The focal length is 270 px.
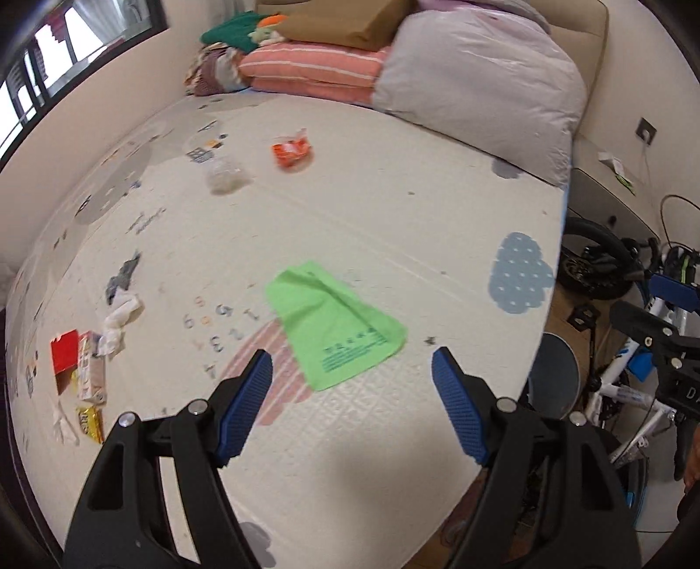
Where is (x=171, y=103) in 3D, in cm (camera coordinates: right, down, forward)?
(-99.4, -99.5, 96.9)

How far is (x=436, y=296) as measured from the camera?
337mm

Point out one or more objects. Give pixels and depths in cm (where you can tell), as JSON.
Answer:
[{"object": "clear wrapper", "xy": [223, 173]}, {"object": "orange wrapper", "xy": [291, 151], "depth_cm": 45.8}, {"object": "yellow wrapper", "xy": [89, 422]}, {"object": "flat green bag", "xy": [335, 319], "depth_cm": 33.2}]

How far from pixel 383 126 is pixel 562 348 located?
69.7 cm

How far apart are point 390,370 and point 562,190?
556mm

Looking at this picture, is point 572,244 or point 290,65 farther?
point 572,244

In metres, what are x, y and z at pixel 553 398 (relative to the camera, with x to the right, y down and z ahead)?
(0.539, 0.305, 0.516)

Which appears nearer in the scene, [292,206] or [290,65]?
[292,206]

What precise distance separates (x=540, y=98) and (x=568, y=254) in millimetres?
587

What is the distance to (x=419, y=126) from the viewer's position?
1.844 feet

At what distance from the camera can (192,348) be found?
0.318 metres

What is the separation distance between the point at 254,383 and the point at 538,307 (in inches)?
14.73

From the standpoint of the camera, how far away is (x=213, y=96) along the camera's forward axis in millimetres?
865

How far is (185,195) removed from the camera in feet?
1.562

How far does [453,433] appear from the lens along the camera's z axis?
0.827 ft

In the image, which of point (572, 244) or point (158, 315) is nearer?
point (158, 315)

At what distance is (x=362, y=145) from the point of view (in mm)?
519

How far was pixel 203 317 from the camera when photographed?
0.342 m
